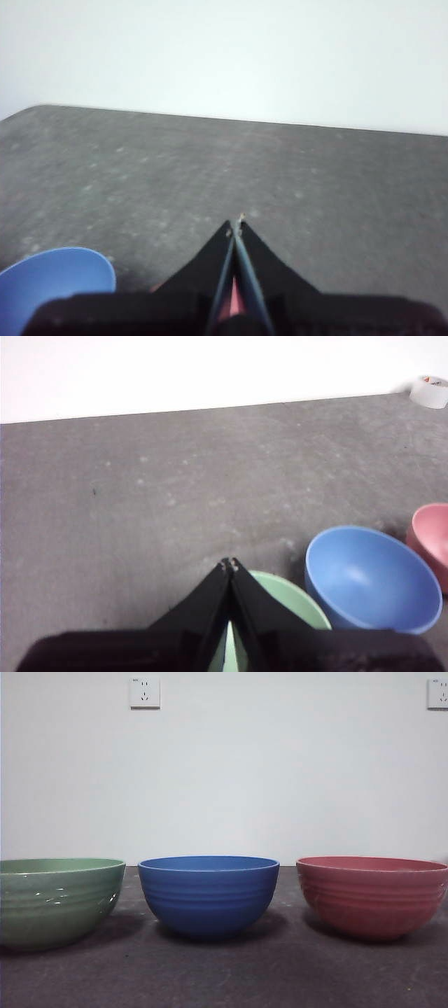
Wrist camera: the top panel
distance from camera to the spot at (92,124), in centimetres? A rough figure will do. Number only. 86
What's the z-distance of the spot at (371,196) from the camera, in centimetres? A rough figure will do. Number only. 55
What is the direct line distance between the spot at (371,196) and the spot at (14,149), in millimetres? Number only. 759
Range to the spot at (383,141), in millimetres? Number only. 697
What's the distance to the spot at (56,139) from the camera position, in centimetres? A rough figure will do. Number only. 80
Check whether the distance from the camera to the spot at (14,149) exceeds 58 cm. yep
